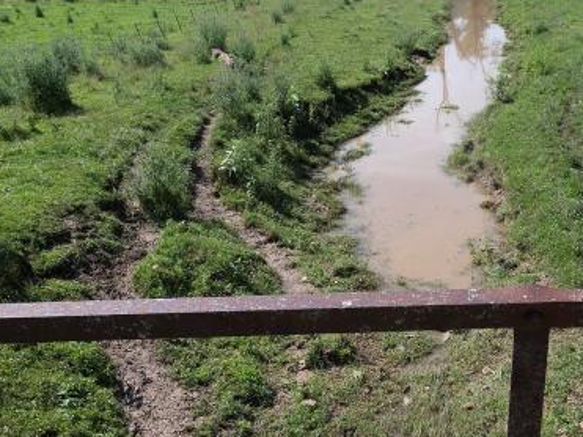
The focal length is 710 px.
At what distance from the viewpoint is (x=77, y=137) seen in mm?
14551

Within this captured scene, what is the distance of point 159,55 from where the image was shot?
2299cm

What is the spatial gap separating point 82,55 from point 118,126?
7336mm

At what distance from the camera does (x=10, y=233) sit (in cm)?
1010

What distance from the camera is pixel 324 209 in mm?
13294

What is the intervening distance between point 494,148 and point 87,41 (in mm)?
17278

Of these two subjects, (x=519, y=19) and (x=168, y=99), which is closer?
(x=168, y=99)

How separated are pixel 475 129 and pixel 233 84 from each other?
19.5ft

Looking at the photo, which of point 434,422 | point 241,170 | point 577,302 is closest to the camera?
point 577,302

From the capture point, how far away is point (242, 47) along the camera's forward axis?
22.9 meters

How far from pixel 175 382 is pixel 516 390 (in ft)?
21.1

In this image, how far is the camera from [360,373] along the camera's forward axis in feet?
25.4

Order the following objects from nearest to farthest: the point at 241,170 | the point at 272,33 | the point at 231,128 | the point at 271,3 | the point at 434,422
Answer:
the point at 434,422, the point at 241,170, the point at 231,128, the point at 272,33, the point at 271,3

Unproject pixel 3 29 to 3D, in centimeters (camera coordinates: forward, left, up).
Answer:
(3433, 1233, 804)

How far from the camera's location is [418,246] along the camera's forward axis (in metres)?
11.6

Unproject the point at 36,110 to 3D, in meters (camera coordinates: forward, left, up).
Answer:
(17.30, 5.62, 2.31)

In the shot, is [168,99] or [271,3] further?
[271,3]

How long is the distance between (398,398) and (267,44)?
2171 cm

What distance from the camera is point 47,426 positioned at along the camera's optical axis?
663 cm

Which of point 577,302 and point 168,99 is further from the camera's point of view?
point 168,99

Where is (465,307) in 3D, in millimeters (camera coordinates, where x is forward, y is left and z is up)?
(1676, -430, -217)

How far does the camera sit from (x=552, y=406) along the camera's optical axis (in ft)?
21.7

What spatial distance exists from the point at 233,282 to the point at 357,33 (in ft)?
74.1
